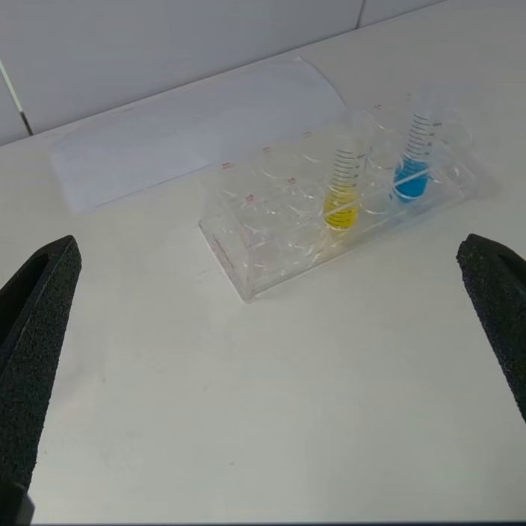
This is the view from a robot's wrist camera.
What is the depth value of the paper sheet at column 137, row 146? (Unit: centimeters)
Approx. 47.2 cm.

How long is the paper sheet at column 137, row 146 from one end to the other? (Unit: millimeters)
Approx. 303 mm.

